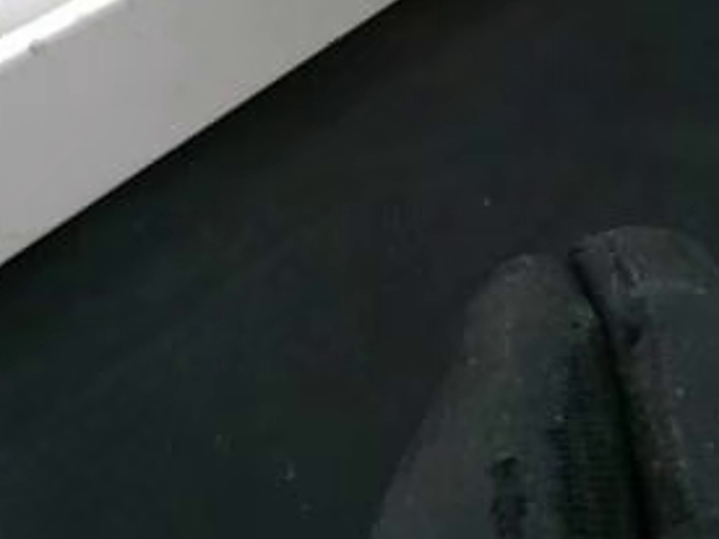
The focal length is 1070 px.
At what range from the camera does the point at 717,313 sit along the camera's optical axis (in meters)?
0.072

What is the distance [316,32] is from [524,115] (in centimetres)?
4.2

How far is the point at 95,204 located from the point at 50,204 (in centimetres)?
1.6

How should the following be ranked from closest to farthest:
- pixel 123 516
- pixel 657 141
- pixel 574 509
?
pixel 574 509, pixel 123 516, pixel 657 141

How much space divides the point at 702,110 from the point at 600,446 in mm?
152

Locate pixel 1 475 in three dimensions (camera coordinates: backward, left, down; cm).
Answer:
(-15.4, 4.8, 2.8)

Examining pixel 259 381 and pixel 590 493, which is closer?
pixel 590 493

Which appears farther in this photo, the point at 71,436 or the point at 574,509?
the point at 71,436

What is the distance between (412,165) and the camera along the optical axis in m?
0.187

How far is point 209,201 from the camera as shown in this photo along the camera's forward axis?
0.178 m

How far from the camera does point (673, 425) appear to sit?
0.064 meters

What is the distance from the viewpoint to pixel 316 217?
17.9 cm

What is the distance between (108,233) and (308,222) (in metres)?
0.031

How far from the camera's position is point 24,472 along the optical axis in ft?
0.508

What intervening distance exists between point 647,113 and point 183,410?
0.338 ft

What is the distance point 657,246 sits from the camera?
0.085 meters

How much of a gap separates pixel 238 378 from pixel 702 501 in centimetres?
11.0

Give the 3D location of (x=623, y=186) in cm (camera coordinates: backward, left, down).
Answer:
(-19.0, -4.9, -1.5)

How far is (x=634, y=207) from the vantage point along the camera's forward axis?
0.187 meters

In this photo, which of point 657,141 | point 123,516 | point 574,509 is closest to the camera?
point 574,509

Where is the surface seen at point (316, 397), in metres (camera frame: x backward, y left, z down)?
(-0.163, 0.006, 0.019)

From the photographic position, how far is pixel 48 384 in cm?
16.1

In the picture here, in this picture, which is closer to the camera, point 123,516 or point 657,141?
point 123,516
